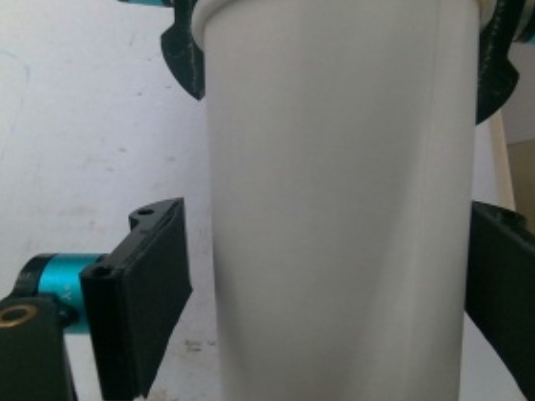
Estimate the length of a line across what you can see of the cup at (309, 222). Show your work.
Real size ≈ 4.5 cm
Endpoints: (211, 222), (468, 222)
Size in pixels = 468 - 211 = 257 px
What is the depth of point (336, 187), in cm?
6.2
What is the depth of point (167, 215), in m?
0.10
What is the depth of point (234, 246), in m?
0.07
